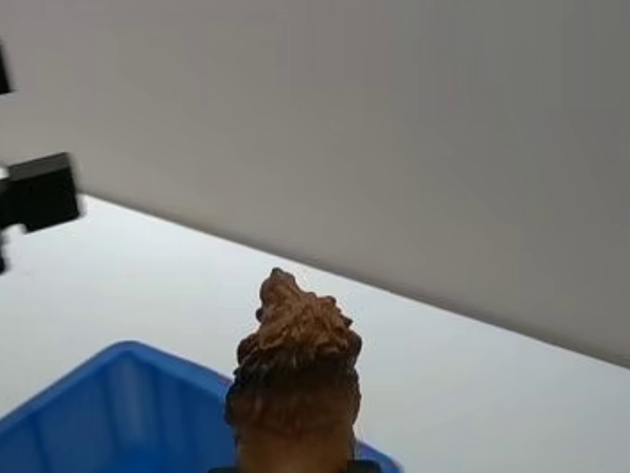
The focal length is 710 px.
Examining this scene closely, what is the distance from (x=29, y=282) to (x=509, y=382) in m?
0.38

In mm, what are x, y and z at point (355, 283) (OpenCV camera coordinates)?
(32, 39, 570)

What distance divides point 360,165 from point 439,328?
137 mm

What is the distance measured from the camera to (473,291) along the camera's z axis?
0.54m

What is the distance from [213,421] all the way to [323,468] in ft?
0.70

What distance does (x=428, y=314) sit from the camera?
0.54 meters

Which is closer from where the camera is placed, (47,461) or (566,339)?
(47,461)

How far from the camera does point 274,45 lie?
1.781 ft

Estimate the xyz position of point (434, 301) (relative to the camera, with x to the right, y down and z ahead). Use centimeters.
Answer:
(9.3, 5.3, 56.2)

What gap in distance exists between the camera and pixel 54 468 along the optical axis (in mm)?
351

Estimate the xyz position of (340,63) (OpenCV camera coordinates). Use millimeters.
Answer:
(18, -123, 523)

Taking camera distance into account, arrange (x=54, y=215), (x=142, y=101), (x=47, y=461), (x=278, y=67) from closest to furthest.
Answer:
(x=54, y=215)
(x=47, y=461)
(x=278, y=67)
(x=142, y=101)

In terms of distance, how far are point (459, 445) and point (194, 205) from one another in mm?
340

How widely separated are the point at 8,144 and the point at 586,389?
0.62 m

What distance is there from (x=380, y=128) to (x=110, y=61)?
0.852 ft

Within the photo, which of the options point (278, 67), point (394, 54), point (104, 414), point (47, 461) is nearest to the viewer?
point (47, 461)

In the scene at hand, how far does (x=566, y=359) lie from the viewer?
491 millimetres

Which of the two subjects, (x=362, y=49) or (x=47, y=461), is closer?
(x=47, y=461)

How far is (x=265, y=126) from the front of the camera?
1.894 feet

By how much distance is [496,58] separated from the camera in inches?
18.45

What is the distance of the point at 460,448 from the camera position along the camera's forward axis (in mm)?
420

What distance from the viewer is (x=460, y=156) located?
1.660 ft

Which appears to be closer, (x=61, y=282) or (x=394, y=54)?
(x=394, y=54)
